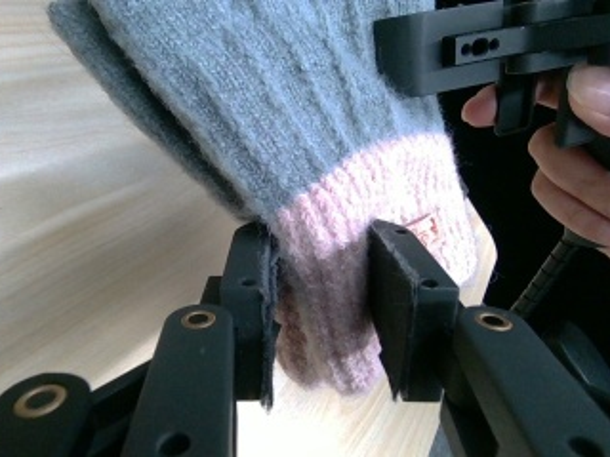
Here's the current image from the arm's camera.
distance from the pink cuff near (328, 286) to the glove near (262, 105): 1.7 inches
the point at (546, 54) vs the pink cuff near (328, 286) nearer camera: The pink cuff near (328, 286)
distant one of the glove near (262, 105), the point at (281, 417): The point at (281, 417)
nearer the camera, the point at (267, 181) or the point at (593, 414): The point at (593, 414)
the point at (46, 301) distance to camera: 5.8 inches
